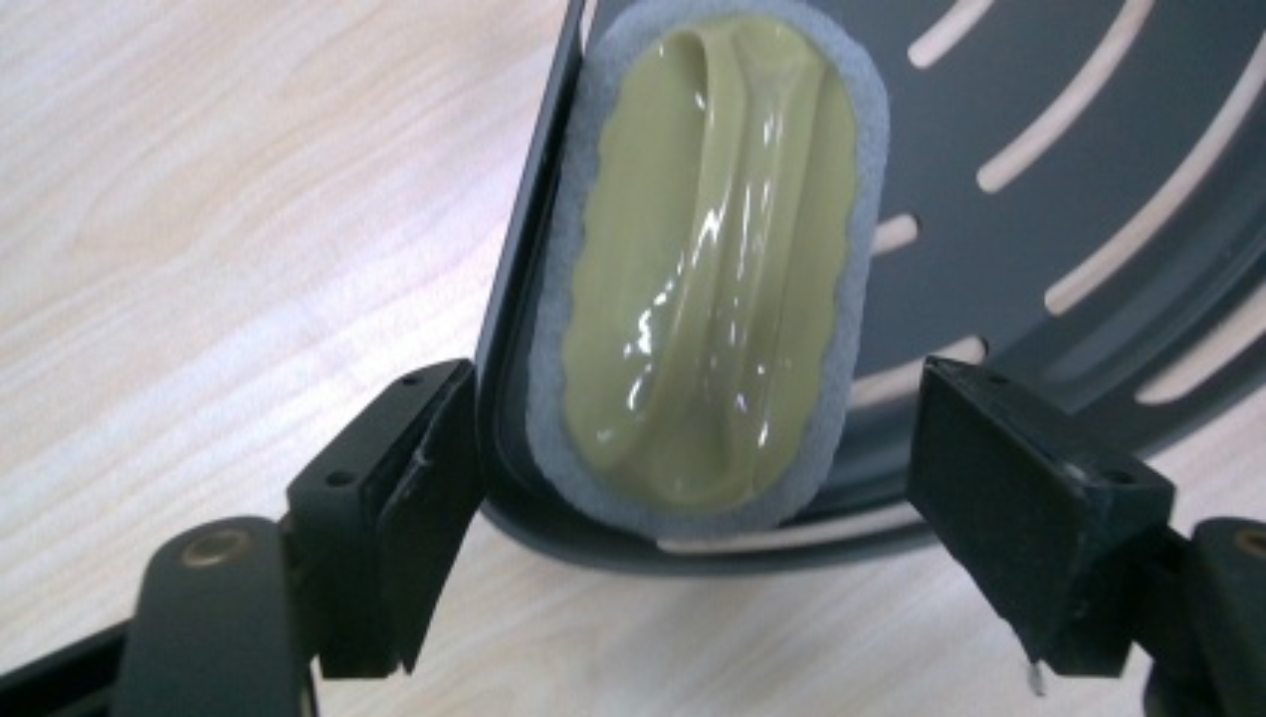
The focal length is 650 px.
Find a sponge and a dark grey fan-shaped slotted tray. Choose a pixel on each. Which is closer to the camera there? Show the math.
Sponge: pixel (691, 359), depth ≈ 14.0 cm
Dark grey fan-shaped slotted tray: pixel (959, 285), depth ≈ 18.6 cm
Compare the depths: 14.0 < 18.6
Closer: sponge
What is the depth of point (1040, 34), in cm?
18.5
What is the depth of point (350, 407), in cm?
18.0
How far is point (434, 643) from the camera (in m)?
0.182
